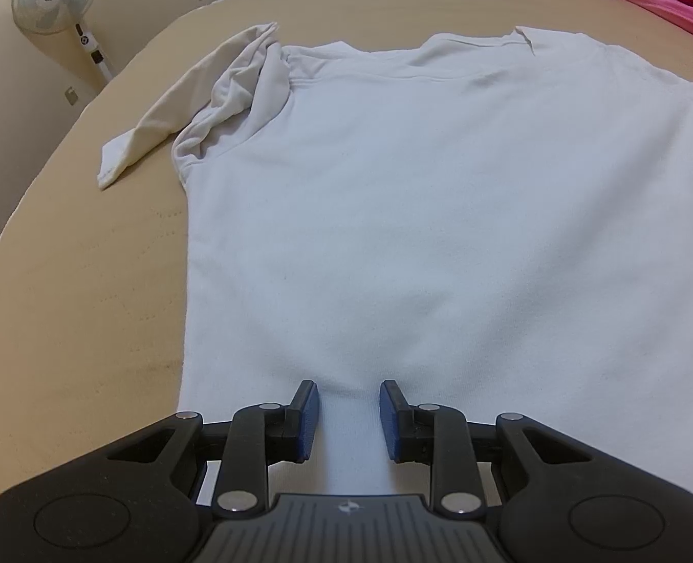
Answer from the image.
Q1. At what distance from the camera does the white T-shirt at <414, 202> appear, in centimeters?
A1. around 21.5 cm

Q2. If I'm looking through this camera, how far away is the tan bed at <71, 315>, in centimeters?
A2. around 23.7 cm

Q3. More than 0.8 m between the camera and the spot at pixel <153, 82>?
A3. no

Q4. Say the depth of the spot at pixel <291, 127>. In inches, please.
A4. around 11.5 in

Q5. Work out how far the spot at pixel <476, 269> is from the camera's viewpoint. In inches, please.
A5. around 7.1 in

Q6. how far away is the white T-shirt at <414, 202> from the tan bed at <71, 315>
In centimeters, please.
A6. around 25.9 cm

